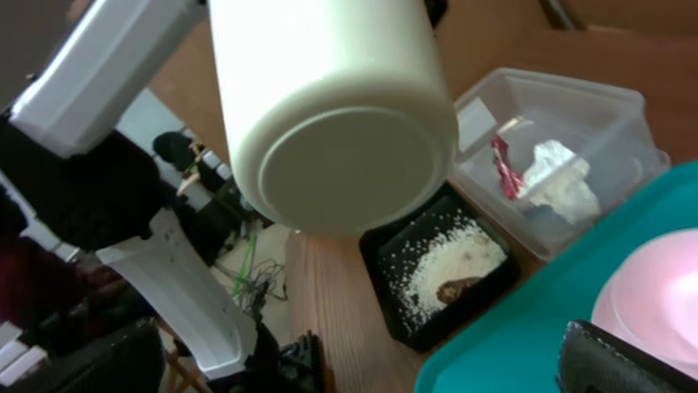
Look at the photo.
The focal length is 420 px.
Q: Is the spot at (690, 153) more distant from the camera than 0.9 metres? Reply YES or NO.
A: NO
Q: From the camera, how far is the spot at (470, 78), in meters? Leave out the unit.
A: 1.029
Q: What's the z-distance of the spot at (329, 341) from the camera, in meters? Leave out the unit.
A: 0.661
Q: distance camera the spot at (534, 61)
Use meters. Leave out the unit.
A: 0.882
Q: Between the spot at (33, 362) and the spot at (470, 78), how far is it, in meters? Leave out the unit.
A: 1.985
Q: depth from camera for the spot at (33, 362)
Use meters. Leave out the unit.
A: 1.740
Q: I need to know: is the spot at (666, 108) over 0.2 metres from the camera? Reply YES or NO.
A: YES
